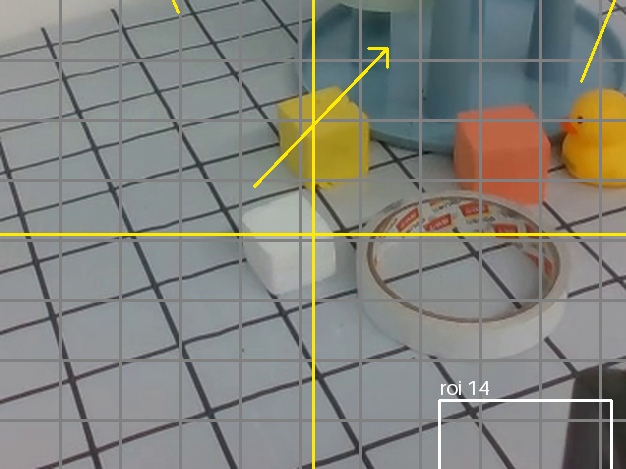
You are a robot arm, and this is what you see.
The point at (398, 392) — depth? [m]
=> 0.397 m
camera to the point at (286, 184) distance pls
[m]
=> 0.496 m
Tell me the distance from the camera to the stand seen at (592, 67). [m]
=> 0.562 m
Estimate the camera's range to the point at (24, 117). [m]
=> 0.546 m
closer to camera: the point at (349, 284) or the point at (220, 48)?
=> the point at (349, 284)
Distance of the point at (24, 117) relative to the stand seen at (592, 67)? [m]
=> 0.302 m
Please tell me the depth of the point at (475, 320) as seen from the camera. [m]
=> 0.406 m
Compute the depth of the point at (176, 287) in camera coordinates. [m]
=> 0.443 m
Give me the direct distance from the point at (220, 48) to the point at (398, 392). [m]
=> 0.272 m
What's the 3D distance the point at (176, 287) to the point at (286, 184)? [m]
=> 0.084 m
